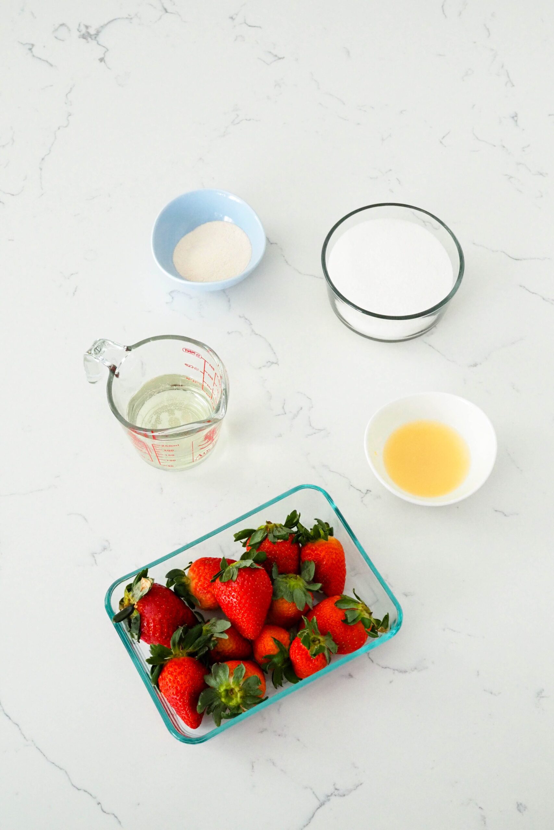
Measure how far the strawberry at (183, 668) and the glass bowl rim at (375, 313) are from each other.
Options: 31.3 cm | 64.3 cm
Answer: 31.3 cm
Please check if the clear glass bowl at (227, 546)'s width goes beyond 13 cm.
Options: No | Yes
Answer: Yes
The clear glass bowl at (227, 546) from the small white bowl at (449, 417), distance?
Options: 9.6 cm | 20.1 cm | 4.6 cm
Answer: 20.1 cm
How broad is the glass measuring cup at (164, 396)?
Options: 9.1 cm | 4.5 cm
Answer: 9.1 cm
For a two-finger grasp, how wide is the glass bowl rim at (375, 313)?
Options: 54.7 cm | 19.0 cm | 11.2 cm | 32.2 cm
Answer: 11.2 cm
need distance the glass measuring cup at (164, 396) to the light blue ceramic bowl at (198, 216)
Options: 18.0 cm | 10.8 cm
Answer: 18.0 cm
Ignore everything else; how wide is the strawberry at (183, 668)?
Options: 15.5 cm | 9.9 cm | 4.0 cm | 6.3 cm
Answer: 4.0 cm
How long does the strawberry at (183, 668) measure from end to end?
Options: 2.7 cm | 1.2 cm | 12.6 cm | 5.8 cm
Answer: 5.8 cm
